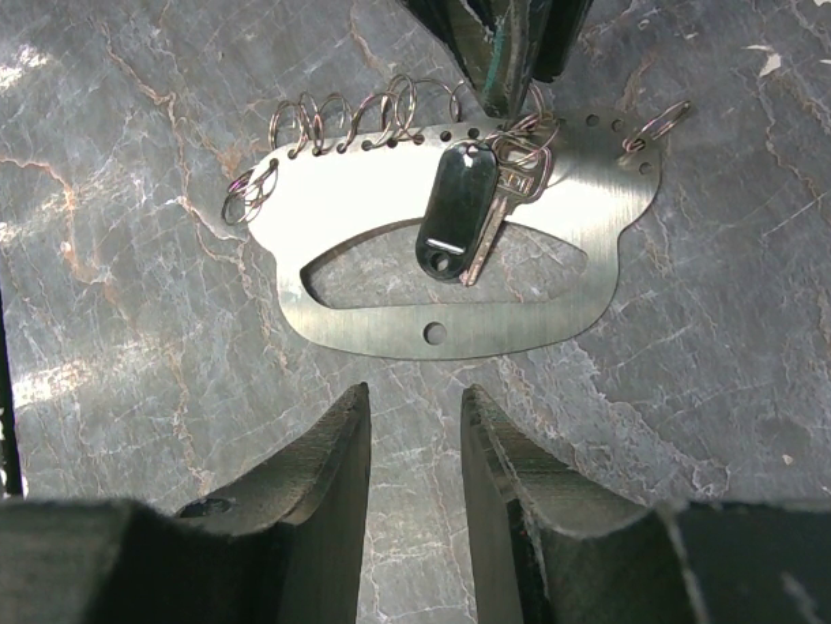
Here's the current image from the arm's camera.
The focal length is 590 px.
1. What is the separation between the fingertips and the small silver key seen at (x=522, y=160)? I need it in millimeters. No need to be exact. Just the number.
100
